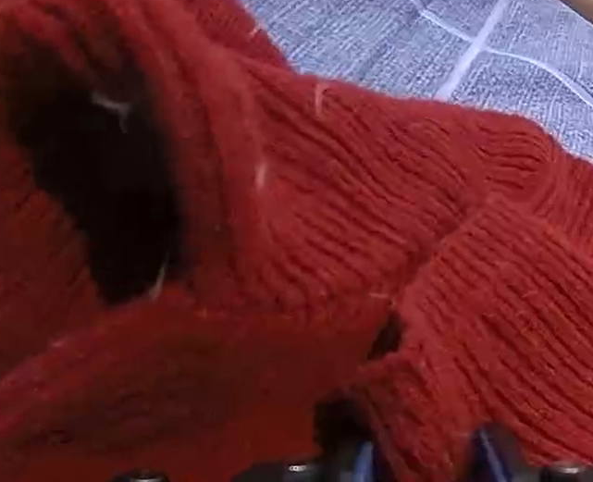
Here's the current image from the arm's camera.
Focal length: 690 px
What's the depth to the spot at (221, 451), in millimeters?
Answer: 128 mm.
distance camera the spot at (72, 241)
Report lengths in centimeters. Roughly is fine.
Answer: 13 cm.
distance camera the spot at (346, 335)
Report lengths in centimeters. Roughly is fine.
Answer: 13 cm.
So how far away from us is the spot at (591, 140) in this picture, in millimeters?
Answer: 333 mm.
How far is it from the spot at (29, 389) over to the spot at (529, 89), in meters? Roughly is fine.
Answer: 0.31 m.
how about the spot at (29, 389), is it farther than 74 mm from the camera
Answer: Yes.
